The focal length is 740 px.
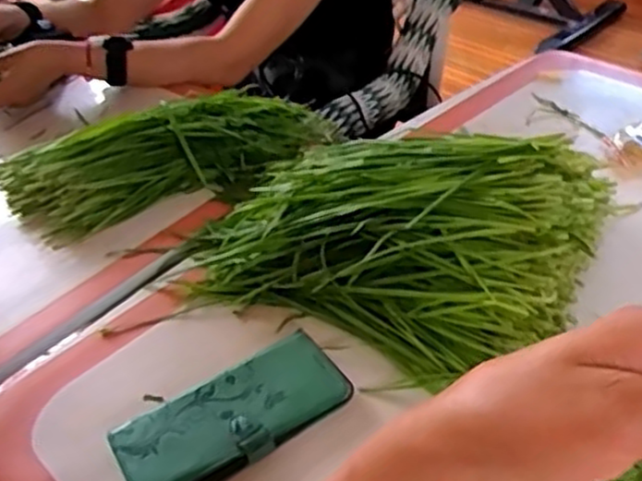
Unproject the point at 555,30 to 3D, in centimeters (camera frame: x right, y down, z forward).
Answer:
(79.3, -71.2, 246.1)

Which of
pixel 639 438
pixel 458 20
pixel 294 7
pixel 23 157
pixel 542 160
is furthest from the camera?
pixel 458 20

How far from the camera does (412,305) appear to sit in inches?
21.71

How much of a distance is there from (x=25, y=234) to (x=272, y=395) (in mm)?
359

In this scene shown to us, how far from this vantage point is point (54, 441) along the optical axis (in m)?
0.543

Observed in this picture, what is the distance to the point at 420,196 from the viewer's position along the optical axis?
56.9 cm

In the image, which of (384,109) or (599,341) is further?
(384,109)

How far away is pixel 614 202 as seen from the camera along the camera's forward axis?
670 mm

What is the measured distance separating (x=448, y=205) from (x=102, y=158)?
1.189ft

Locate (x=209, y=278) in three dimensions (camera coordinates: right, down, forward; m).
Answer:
(-0.097, 0.033, 0.652)

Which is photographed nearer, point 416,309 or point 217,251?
point 416,309

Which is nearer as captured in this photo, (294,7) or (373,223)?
(373,223)

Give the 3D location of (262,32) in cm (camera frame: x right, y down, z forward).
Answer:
(-7.8, -28.1, 100.9)

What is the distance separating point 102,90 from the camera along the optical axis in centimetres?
97.8

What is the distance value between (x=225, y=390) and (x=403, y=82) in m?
0.733

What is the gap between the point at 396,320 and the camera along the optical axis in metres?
0.561

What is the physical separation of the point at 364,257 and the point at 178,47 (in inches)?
20.25

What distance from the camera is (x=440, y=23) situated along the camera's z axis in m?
1.195

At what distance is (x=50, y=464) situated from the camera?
52.9 cm

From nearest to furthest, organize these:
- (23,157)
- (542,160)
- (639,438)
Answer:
(639,438) < (542,160) < (23,157)

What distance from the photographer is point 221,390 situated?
21.32 inches

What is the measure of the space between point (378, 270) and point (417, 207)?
0.057 metres

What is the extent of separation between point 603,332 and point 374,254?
0.333 meters
